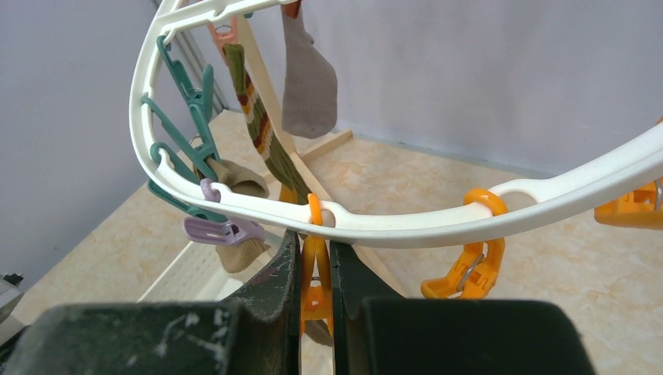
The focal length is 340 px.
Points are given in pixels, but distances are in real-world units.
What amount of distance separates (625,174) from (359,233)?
0.259ft

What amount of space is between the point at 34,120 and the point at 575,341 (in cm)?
84.7

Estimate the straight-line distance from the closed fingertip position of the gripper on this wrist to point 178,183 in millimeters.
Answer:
86

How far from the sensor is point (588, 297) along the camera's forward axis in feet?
1.392

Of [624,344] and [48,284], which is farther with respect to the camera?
[48,284]

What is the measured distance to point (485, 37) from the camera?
0.478m

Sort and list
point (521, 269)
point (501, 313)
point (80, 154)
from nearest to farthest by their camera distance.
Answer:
point (501, 313) < point (521, 269) < point (80, 154)

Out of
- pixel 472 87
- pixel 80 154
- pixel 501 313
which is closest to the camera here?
pixel 501 313

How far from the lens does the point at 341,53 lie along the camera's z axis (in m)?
0.633

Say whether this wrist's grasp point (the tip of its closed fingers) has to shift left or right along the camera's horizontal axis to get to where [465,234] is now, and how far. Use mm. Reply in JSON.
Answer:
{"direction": "right", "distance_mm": 45}

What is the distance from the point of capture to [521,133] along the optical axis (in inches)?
21.81

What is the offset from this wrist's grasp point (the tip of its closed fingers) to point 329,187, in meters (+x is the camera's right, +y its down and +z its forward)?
(0.000, -0.024, 0.496)

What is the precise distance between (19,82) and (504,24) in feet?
2.646

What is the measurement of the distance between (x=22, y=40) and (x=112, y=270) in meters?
0.437

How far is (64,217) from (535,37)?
0.917 metres

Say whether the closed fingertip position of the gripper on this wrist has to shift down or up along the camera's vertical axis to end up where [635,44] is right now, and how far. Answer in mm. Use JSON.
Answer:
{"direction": "up", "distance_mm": 192}

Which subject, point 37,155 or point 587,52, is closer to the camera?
point 587,52

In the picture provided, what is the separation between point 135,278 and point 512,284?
2.045ft

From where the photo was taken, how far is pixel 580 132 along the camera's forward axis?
0.501 metres

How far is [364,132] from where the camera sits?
2.402ft

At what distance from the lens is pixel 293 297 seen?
0.078m

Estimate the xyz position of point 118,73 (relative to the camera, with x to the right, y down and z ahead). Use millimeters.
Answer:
(-463, -254, 725)

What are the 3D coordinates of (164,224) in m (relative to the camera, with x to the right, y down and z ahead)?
(-0.340, 0.071, 0.684)

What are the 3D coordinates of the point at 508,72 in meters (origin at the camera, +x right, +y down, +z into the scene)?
(0.261, -0.174, 0.495)

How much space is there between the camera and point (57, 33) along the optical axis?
623mm

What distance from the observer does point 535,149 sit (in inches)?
22.08

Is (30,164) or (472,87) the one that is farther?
(30,164)
